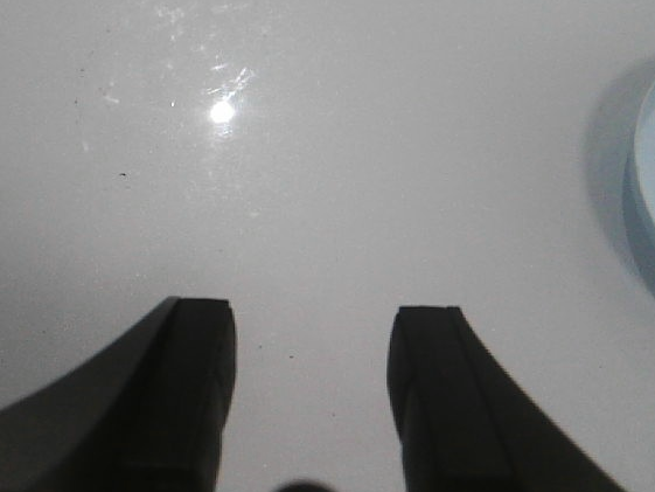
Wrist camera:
> Checking: how far is the spot at pixel [502, 314] from my camera right now?
1. 293 mm
2. 155 mm
3. 552 mm
1.
> Work out how far the spot at pixel [8, 84] is from the spot at pixel [569, 251].
1. 316 mm
2. 180 mm
1.
> Tell me the distance from the viewpoint to the spot at pixel [355, 312].
1. 287 mm
2. 584 mm
1.
> Depth-wise, which is further back, the spot at pixel [397, 417] or the spot at pixel [403, 20]?
1. the spot at pixel [403, 20]
2. the spot at pixel [397, 417]
1.
> In this picture, how far from the camera is the spot at pixel [569, 251]?
1. 167 mm
2. 559 mm
3. 305 mm
4. 1023 mm
3.
